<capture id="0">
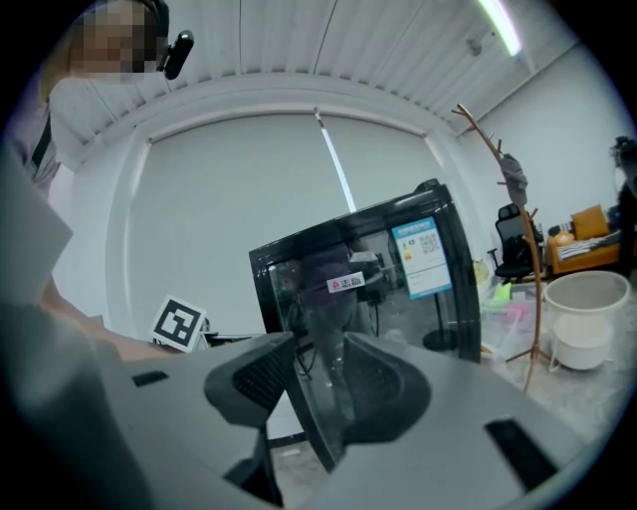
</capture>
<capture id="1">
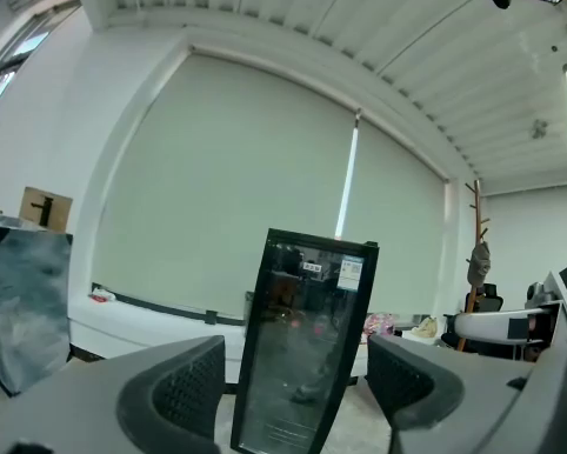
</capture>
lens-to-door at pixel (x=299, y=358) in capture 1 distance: 49.3 cm
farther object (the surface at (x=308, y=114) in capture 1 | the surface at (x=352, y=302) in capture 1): the surface at (x=308, y=114) in capture 1
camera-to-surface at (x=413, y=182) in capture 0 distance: 135.8 cm
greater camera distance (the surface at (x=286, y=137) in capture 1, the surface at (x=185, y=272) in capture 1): the surface at (x=286, y=137) in capture 1
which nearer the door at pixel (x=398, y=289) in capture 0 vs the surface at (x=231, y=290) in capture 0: the door at pixel (x=398, y=289) in capture 0
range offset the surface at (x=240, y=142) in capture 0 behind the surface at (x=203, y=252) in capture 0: 16.5 cm
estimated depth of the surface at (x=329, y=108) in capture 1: 153.8 cm
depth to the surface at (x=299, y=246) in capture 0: 25.7 cm
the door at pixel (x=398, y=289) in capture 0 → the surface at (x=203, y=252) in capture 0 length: 104.8 cm
